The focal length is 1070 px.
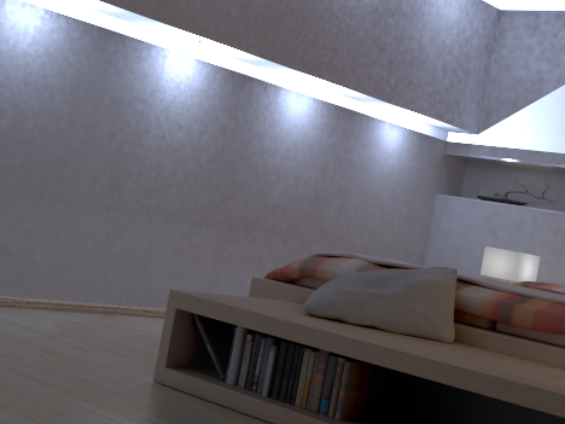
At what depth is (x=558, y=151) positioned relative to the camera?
263 inches

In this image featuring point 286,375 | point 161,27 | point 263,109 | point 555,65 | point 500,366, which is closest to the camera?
point 500,366

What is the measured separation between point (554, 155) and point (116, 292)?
3025 millimetres

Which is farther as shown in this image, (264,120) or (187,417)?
(264,120)

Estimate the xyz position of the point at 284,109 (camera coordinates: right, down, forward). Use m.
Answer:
(0.01, -0.56, 5.88)

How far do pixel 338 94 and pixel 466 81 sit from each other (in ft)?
3.47

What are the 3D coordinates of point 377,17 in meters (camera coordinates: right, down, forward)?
(0.53, -1.10, 6.04)

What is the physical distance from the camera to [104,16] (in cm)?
484

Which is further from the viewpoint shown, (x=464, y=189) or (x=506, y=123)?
(x=464, y=189)

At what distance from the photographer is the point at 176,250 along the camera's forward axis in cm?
540

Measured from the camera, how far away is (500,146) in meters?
6.93

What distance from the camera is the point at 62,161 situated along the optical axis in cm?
476

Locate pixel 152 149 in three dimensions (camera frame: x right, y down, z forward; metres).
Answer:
(-0.63, -0.31, 5.18)

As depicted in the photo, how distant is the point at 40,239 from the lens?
4.73 metres

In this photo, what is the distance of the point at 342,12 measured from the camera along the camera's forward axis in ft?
19.0

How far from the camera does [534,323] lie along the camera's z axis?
3465mm

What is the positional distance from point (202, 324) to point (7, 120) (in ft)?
5.11

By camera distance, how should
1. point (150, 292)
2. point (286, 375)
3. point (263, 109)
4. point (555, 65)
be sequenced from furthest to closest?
point (555, 65) > point (263, 109) > point (150, 292) > point (286, 375)

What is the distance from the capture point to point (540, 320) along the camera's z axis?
11.3 feet

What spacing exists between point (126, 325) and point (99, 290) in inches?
12.5

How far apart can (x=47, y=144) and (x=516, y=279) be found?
2876 millimetres

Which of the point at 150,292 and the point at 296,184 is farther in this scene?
the point at 296,184

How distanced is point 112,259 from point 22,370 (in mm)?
1844
